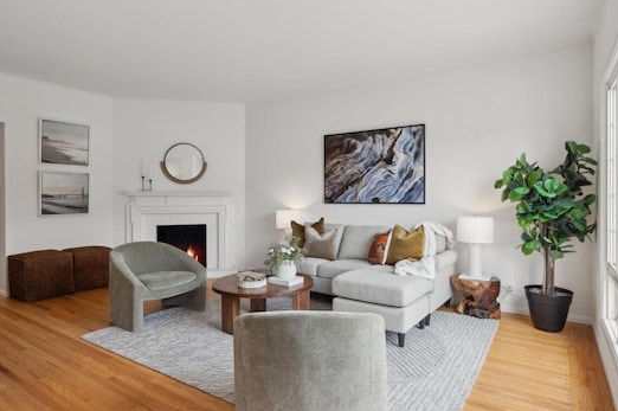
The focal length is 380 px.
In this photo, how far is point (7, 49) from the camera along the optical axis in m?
3.70

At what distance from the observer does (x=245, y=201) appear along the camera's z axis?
5967 mm

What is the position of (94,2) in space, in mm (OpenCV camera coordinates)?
(-1578, -1493, 2777)

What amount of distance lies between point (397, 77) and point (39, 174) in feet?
15.1

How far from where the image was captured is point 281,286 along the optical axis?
11.2 ft

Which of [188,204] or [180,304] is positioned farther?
[188,204]

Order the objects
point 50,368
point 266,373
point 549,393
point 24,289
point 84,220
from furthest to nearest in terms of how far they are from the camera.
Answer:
point 84,220 > point 24,289 > point 50,368 > point 549,393 > point 266,373

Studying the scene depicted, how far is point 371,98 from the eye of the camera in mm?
4707

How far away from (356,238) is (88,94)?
4.17 meters

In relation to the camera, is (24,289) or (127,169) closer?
(24,289)

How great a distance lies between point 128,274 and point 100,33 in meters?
2.13

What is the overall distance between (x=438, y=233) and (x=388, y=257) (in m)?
0.60

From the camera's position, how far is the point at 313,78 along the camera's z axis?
458 cm

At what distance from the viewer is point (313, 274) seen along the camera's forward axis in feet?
13.7

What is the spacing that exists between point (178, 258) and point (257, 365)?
2.67 meters

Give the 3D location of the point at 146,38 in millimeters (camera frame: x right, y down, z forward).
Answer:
(-1473, -1519, 3422)

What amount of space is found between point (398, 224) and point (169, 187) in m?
3.37

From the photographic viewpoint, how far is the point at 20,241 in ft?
15.5

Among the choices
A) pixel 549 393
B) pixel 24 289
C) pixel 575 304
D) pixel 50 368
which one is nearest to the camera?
pixel 549 393

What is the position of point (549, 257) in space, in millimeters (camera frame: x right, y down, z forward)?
(2128, 457, 3277)

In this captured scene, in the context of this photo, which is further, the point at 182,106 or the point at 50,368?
the point at 182,106

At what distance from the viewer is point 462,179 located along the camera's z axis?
4076 mm

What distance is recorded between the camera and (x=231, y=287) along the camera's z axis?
342 centimetres
